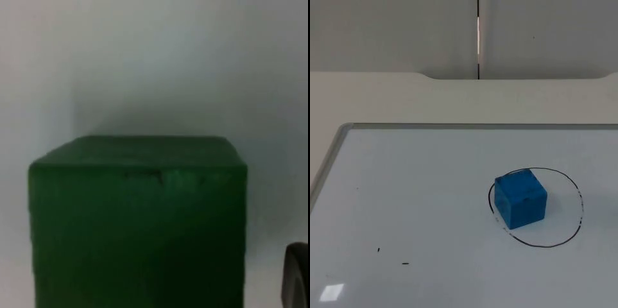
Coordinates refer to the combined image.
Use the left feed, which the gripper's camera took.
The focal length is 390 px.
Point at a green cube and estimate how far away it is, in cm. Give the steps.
Position in the image: (139, 221)
Opposite edges: (30, 221), (245, 221)
Span in pixels = 245 − 30 = 215 px
Real span ≈ 4.9 cm
Depth = focal length × real span ÷ span in pixels = 390 × 4.9 ÷ 215 = 8.9 cm
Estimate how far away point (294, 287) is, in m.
0.109
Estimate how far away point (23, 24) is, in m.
0.133
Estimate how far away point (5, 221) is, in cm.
14.5
